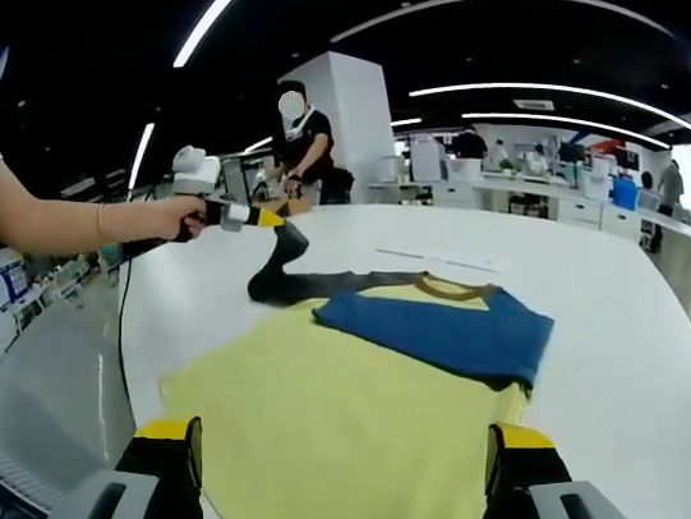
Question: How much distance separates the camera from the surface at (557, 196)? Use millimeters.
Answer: Approx. 1690 mm

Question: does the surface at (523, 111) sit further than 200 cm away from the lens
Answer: Yes

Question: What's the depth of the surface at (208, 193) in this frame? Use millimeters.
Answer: Approx. 336 mm

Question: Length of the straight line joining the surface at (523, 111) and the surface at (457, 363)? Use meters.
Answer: Approx. 6.747 m

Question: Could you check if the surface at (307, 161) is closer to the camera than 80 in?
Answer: Yes

